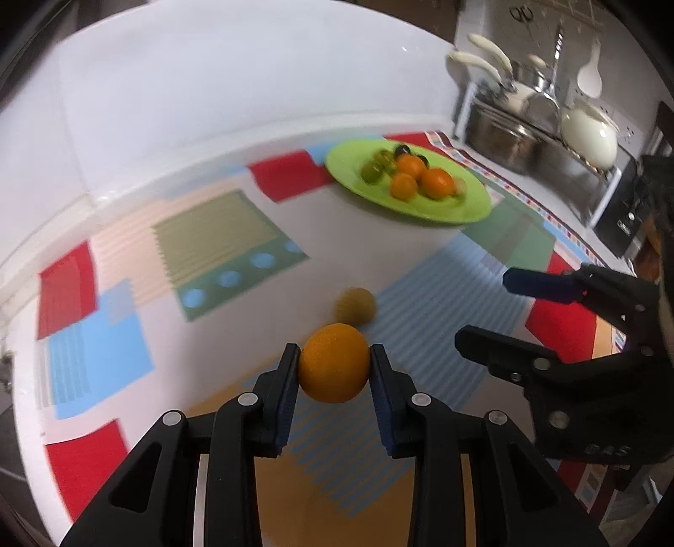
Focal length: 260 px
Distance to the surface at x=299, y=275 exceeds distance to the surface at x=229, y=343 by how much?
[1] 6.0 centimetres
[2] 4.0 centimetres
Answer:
[2] 4.0 centimetres
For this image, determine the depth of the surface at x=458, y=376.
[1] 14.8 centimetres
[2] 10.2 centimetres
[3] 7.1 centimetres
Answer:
[1] 14.8 centimetres
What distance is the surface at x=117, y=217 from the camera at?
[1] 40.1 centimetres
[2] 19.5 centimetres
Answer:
[2] 19.5 centimetres
